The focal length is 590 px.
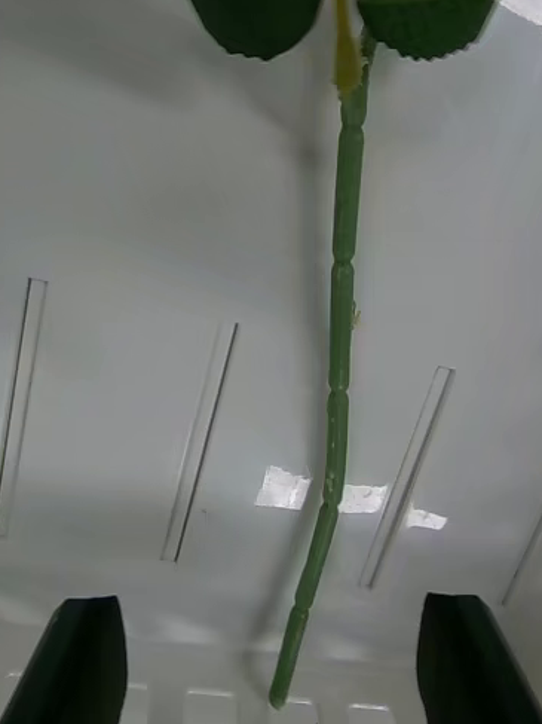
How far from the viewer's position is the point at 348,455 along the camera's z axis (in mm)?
163

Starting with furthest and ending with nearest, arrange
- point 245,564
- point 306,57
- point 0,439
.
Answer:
point 245,564
point 0,439
point 306,57

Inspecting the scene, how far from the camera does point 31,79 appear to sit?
0.119 meters

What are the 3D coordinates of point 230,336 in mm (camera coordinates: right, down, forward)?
(-10, -6, 146)

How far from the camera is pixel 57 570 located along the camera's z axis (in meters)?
0.163

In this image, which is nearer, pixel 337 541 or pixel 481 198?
pixel 481 198

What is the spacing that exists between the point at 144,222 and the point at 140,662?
0.403 feet

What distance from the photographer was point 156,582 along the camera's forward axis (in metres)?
0.168

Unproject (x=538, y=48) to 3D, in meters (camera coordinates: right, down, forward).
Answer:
(0.063, -0.073, 0.132)

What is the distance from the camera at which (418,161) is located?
0.138 meters

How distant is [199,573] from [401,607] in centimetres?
6.2

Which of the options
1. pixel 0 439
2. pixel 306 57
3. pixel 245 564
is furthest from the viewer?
pixel 245 564

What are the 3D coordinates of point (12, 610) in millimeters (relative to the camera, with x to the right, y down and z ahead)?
(-72, 69, 164)

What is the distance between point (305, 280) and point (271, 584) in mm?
90

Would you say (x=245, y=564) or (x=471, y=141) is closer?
(x=471, y=141)

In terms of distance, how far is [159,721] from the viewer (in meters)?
0.159

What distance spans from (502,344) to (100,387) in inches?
4.17

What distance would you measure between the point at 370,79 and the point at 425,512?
4.64 inches

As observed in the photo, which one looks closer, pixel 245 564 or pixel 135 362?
pixel 135 362

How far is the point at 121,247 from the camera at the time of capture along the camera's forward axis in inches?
5.31

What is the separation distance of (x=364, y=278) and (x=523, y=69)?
61 millimetres

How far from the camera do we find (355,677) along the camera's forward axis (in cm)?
18.3

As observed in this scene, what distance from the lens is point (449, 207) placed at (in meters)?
0.142
